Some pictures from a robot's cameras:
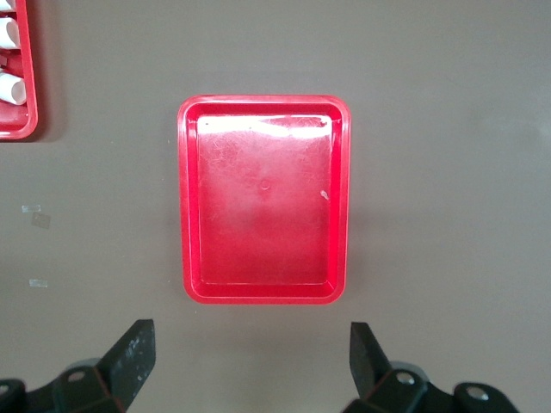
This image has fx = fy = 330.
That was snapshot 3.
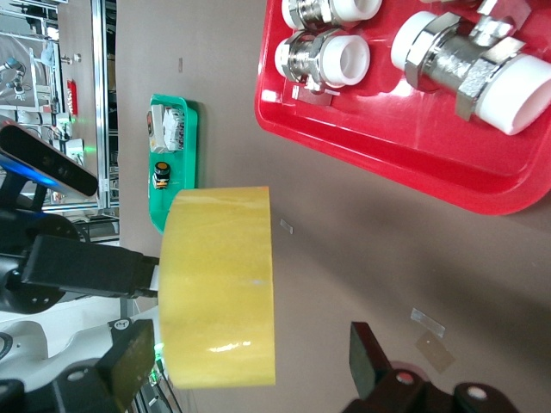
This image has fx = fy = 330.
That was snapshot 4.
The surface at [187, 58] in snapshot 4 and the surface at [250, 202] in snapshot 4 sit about 61.9 cm from each other.
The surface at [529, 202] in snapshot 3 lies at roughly 55.3 cm from the camera.
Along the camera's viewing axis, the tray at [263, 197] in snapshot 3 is 55.1 cm out.
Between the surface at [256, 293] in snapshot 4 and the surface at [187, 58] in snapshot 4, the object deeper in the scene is the surface at [187, 58] in snapshot 4.
